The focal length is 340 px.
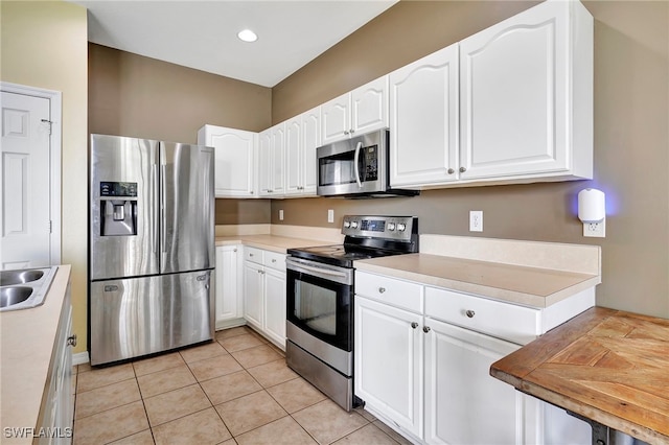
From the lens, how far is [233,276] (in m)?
3.35

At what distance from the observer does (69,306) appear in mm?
1643

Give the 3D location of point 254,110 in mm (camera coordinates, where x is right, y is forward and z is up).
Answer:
(-984, 4148, 1383)

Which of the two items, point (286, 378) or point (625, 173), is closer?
point (625, 173)

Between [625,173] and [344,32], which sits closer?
[625,173]

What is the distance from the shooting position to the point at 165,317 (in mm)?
2850

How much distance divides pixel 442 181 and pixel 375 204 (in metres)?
0.90

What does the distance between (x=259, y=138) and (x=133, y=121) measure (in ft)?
4.05

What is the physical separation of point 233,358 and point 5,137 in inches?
90.7

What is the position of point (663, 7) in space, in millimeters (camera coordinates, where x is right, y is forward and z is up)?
(1352, 1387, 884)

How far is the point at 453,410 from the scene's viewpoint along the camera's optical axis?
1466 millimetres

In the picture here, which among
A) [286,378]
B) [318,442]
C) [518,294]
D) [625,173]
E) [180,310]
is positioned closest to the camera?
[518,294]

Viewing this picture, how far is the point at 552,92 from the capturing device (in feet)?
4.62

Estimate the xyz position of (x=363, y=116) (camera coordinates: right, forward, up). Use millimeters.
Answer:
(199, 2336, 735)

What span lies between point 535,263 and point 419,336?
72cm

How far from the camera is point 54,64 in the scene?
253 centimetres

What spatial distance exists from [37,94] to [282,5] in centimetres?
192

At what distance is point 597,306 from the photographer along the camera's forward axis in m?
1.56

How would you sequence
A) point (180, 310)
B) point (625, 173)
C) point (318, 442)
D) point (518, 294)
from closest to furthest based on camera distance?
point (518, 294)
point (625, 173)
point (318, 442)
point (180, 310)

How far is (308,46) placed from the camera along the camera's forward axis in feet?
10.5

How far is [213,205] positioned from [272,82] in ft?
6.15

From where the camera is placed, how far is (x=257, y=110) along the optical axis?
13.7 feet

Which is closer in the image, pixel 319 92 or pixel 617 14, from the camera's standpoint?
pixel 617 14
